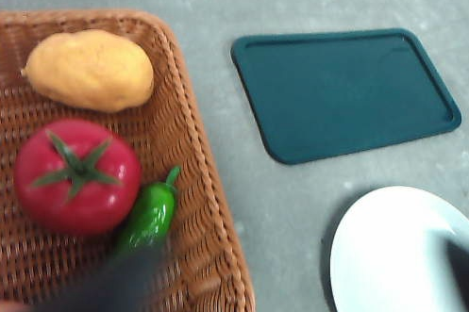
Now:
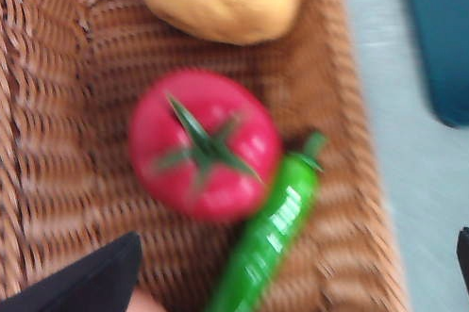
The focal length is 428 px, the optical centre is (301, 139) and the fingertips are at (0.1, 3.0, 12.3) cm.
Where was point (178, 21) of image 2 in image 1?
[56, 93]
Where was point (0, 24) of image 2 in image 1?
out of view
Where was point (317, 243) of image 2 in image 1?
[184, 259]
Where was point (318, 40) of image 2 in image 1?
[172, 101]
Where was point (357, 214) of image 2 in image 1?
[208, 217]
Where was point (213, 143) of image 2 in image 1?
[85, 166]
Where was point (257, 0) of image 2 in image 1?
[119, 74]
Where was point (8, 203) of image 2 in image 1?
out of view
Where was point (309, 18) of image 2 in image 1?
[164, 88]
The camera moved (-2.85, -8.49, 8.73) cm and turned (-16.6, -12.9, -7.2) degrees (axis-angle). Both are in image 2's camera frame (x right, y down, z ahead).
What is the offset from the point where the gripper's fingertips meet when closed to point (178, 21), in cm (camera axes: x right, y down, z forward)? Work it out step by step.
In image 1: (56, 93)
Lens distortion: small
With the camera's turn undone = (56, 93) rotated by (16.6, 12.9, 7.2) degrees = (172, -54)
Shift in y = -54 - 21 = -75 px
Pixels from centre = -54 - 139 = -193 px
Depth = (focal length * move down - pixels from centre * move ahead) / shift = (428 * (-8.49) - (-193) * 8.73) / (-75) = (-3633.72 - (-1684.89)) / (-75) = -1948.83 / (-75) = 26.0 cm
Right of the camera = (x - centre x) * depth / focal length = (178 - 301) * 26.0 / 428 = -7.5 cm
Down from the camera = (y - centre y) * depth / focal length = (21 - 139) * 26.0 / 428 = -7.2 cm
Offset = (right, down, depth) - fingertips = (-7.5, -7.2, 26.0) - (0.1, 3.0, 12.3) = (-7.6, -10.2, 13.7) cm
If I closed now, would that point be between the fingertips? no
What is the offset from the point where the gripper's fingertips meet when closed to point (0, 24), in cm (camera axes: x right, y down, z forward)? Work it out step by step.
In image 1: out of view, so can't triangulate
Depth ≈ 22.5 cm
Right of the camera = (x - centre x) * depth / focal length = (0 - 301) * 22.5 / 428 = -15.8 cm
Down from the camera = (y - centre y) * depth / focal length = (24 - 139) * 22.5 / 428 = -6.0 cm
Offset = (right, down, depth) - fingertips = (-15.8, -6.0, 22.5) - (0.1, 3.0, 12.3) = (-15.9, -9.0, 10.2) cm
If I closed now, would that point be between the fingertips? no
